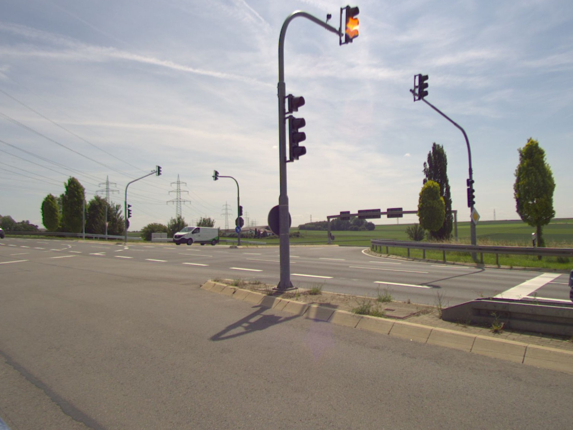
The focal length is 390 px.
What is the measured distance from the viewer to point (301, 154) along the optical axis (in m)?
7.64

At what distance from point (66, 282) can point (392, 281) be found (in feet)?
28.7

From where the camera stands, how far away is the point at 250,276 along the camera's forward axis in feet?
39.7

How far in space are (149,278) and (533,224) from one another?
1843 cm

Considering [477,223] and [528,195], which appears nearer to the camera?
[477,223]

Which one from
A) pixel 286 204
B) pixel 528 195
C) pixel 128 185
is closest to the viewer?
pixel 286 204

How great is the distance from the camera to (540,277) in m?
12.7

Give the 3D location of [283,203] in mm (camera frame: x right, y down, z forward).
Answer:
(-48, -220, 7627)

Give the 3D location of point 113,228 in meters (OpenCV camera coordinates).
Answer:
(-24.75, 1.87, 56.67)

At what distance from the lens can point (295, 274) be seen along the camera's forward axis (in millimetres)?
12692

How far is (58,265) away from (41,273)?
2396 mm

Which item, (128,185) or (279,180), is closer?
(279,180)

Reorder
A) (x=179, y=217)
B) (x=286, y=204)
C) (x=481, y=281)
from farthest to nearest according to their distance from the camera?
(x=179, y=217), (x=481, y=281), (x=286, y=204)

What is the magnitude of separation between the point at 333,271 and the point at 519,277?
5.88 meters

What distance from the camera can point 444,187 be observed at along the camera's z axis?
42.8 metres

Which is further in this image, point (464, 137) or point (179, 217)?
point (179, 217)

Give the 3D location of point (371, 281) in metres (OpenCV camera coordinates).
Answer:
(2.32, 1.77, 10.76)

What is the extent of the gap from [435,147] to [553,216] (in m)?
25.1

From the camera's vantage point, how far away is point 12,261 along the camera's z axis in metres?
17.4

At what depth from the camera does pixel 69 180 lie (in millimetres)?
61648

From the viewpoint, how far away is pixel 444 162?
42793mm

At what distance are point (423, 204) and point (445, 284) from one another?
24.9 meters

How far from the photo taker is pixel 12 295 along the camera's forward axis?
842cm
